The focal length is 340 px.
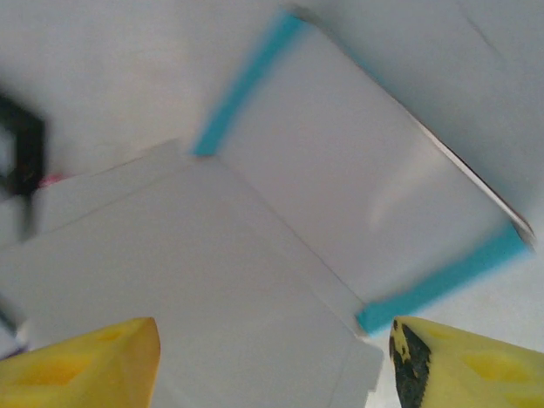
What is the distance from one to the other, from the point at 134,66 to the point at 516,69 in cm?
28.0

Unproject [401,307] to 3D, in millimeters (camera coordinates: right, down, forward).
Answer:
(100, 80, 265)

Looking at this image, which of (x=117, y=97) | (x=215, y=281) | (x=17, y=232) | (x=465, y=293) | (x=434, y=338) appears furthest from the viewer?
(x=17, y=232)

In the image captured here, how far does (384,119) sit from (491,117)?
0.061m

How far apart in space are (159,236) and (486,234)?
0.714 feet

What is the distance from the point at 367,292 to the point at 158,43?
0.267 m

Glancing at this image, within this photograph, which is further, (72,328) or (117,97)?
(117,97)

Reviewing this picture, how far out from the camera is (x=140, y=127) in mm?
316

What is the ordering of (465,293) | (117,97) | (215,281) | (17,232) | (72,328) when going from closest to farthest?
1. (72,328)
2. (215,281)
3. (465,293)
4. (117,97)
5. (17,232)

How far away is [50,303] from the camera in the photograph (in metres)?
0.169

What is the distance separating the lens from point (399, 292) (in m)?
0.270

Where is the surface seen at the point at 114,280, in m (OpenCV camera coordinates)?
(-0.089, 0.043, 0.192)

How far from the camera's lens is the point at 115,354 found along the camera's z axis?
0.070m

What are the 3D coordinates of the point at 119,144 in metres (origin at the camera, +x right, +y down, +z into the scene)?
(-0.150, -0.059, 0.334)

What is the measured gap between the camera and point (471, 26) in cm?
19.4

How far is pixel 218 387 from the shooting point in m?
0.183

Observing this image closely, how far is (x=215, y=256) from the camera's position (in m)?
0.239

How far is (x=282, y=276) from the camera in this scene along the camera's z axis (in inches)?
10.29

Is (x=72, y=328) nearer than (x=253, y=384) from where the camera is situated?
Yes

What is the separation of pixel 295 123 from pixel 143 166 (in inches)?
4.65

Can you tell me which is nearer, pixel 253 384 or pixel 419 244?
pixel 253 384

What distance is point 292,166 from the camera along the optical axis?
26.9cm

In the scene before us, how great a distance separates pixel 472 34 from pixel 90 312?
0.259m
